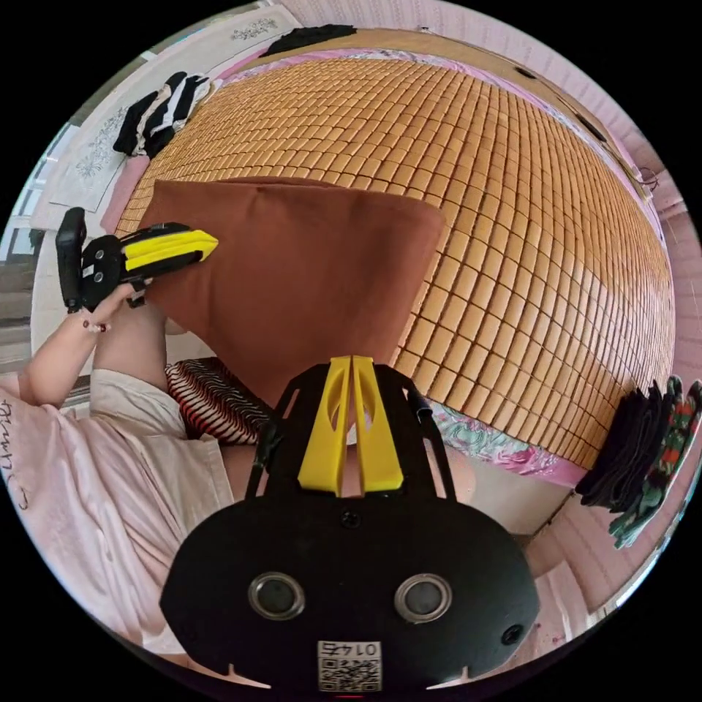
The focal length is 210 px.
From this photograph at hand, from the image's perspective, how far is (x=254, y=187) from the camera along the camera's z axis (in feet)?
0.732

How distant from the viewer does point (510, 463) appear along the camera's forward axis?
26.2cm

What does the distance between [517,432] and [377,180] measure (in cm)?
42.3

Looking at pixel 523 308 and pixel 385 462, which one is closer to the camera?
pixel 385 462

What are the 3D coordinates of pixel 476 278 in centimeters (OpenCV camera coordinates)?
(16.0, -10.5, 22.7)

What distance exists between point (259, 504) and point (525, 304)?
0.335 metres

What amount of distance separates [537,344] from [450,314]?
0.140m

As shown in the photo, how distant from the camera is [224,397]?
0.391m

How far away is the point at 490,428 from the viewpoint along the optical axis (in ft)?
0.806

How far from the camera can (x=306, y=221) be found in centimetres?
21.5

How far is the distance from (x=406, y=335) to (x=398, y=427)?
7.33 inches

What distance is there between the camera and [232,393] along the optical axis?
0.413m

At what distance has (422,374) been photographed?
0.248m

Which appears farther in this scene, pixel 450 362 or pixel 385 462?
pixel 450 362

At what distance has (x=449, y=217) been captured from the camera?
0.223m

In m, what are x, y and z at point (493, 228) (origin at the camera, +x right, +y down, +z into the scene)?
(0.197, -0.183, 0.213)

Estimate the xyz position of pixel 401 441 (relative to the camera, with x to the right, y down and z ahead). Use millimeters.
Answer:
(18, 30, 71)

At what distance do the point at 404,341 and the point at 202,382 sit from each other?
0.444 meters

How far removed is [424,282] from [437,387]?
133 millimetres

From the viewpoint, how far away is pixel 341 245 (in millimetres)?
210
